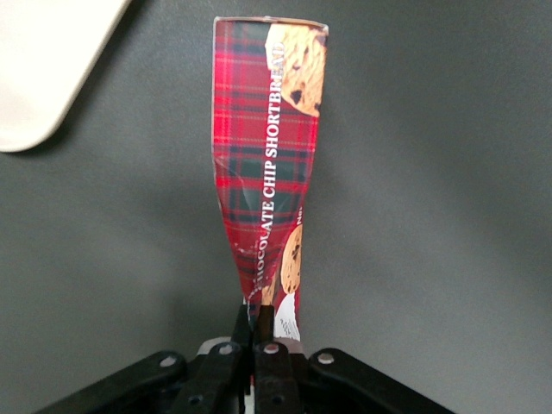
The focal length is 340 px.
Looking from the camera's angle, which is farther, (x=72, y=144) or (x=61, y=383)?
(x=61, y=383)

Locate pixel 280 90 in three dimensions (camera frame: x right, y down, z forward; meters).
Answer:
(0.001, -0.041, 0.114)

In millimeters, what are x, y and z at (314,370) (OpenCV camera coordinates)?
(11, 50, 105)

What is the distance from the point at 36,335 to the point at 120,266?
0.074 metres

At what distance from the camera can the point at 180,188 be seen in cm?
19.7

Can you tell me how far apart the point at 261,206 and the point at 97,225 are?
12.6cm

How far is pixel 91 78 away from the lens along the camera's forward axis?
7.07 inches

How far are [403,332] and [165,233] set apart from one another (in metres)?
0.174

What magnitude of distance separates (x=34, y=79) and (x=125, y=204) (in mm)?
81

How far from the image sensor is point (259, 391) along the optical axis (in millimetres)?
88

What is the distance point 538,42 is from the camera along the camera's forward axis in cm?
18.8

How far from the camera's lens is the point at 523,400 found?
0.836 ft

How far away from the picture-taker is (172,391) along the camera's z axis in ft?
0.343

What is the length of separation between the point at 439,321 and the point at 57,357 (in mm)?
259

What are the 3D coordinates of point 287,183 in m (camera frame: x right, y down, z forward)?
(0.003, -0.010, 0.124)

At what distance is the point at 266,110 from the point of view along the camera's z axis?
4.56 inches

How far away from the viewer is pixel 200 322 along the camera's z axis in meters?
0.221

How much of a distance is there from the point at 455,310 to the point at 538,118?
133mm

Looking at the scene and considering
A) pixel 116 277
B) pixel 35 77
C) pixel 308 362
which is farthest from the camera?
pixel 116 277

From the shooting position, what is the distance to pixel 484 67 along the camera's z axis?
0.621 feet

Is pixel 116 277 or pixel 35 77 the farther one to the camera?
pixel 116 277

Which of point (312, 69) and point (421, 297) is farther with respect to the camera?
point (421, 297)

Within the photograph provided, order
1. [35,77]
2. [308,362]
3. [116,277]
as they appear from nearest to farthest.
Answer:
[308,362] < [35,77] < [116,277]
